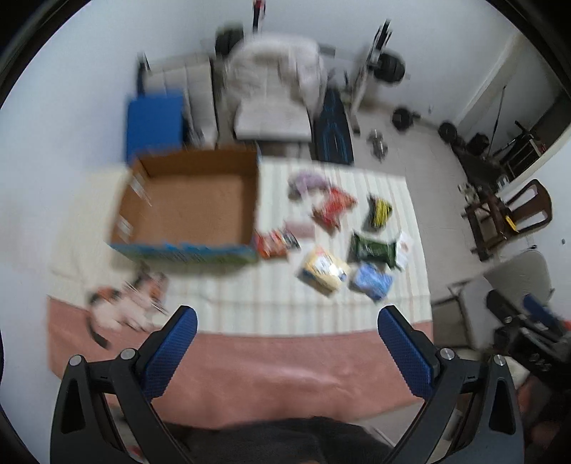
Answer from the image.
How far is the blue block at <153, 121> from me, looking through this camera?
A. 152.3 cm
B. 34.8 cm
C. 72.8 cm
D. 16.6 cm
C

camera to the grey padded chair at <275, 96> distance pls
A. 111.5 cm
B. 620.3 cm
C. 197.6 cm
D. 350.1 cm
A

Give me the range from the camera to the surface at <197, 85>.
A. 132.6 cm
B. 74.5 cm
B

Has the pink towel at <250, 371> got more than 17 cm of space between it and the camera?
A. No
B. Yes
B

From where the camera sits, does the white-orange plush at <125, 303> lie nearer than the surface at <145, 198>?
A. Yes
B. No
A

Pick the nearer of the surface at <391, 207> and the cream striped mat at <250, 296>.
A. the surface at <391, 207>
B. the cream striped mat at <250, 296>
B

